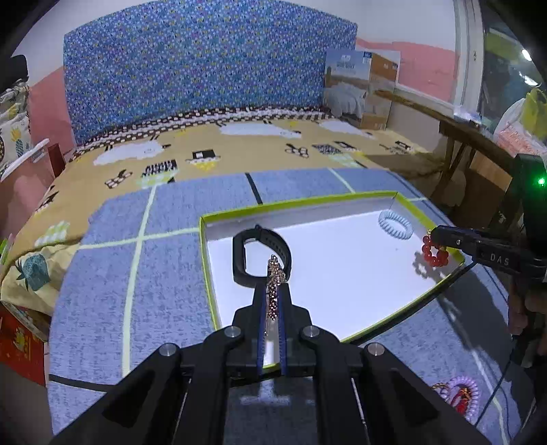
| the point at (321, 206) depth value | 9.6 in |
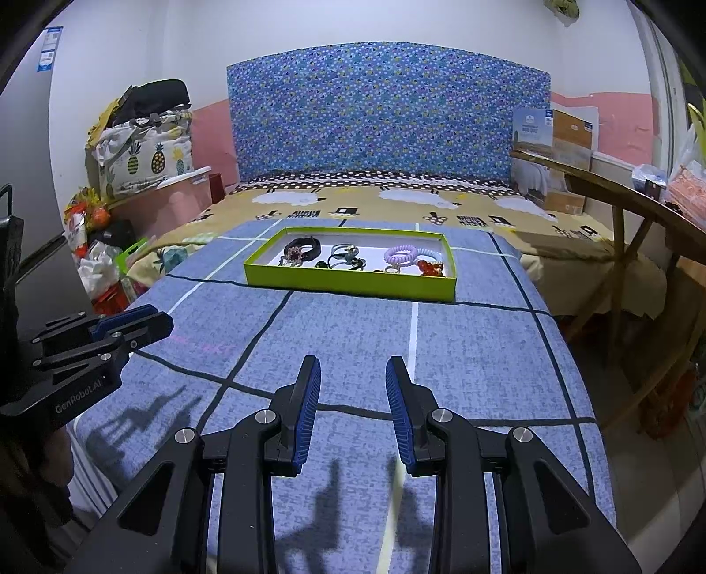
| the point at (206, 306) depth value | 12.7 in |
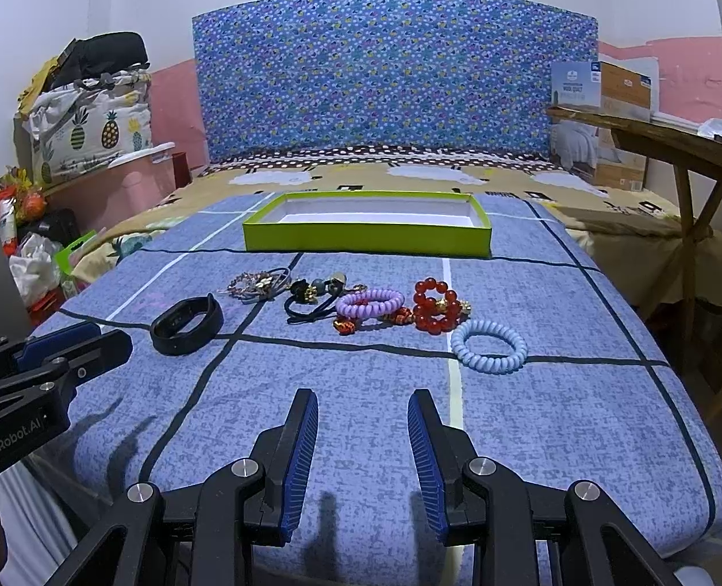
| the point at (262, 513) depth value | 2.5 in |
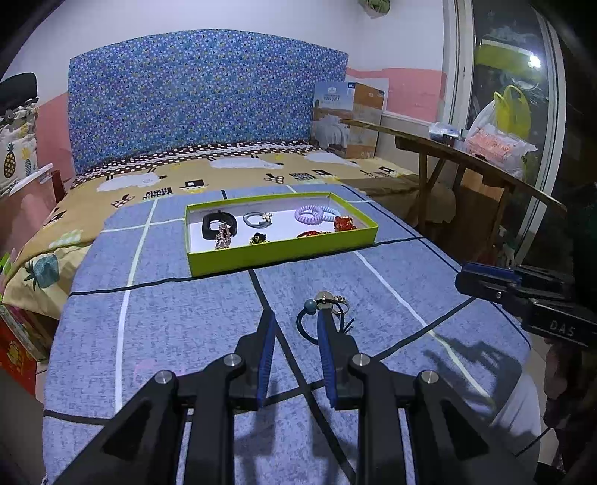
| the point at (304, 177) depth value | 34.3 in |
